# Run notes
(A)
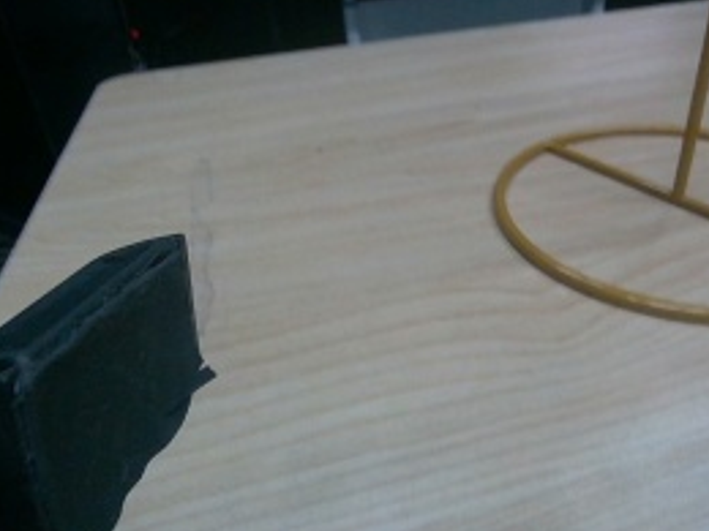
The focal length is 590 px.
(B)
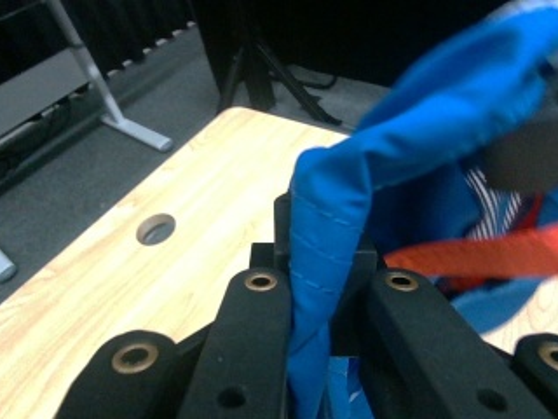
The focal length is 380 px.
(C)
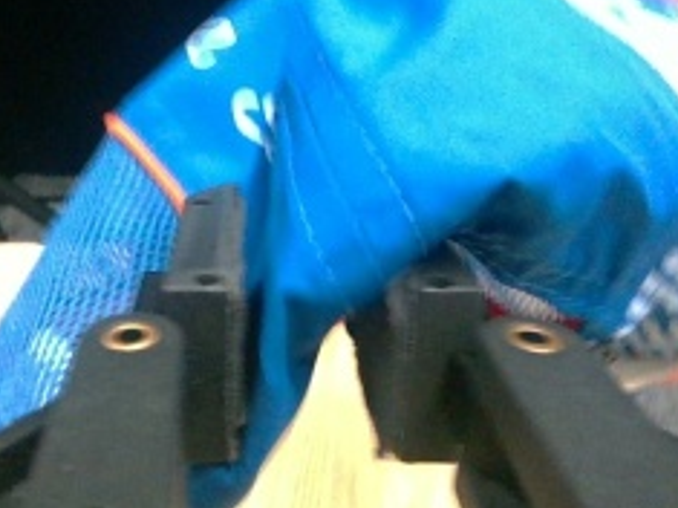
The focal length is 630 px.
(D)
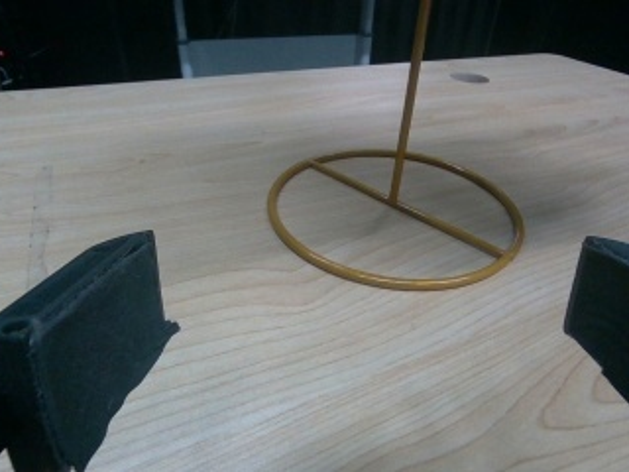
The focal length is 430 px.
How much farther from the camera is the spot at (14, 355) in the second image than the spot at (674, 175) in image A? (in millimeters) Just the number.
109

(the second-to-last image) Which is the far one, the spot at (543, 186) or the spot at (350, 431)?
spot at (350, 431)

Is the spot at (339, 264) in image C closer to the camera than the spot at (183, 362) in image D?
Yes

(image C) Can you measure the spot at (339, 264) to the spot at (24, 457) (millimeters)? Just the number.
55

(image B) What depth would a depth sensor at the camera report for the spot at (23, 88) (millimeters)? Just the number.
1429

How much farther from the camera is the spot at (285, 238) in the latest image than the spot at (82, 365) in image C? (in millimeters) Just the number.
177

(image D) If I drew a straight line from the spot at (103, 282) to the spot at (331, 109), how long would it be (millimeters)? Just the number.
385

